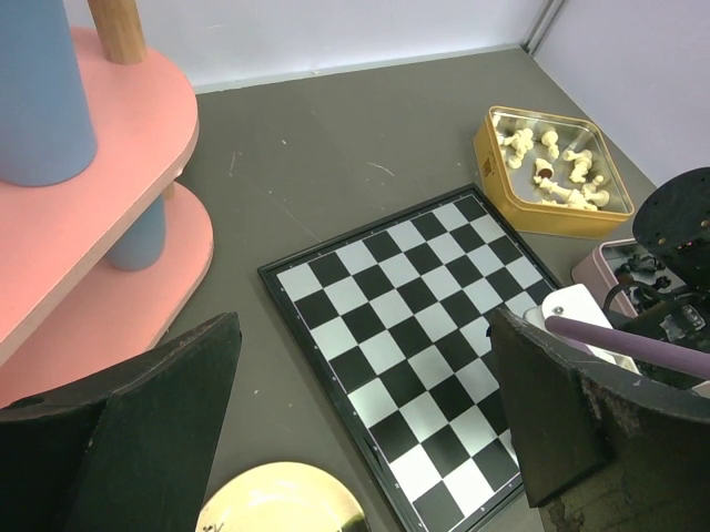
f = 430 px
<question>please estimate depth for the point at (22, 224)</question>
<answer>Somewhere near 24.1 centimetres.</answer>
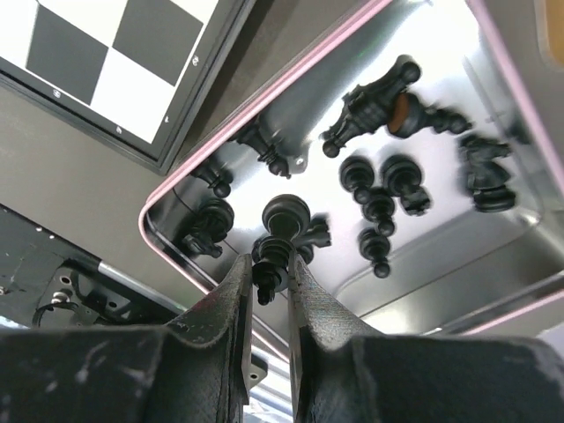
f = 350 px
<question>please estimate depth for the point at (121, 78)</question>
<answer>Somewhere near 17.6 centimetres.</answer>
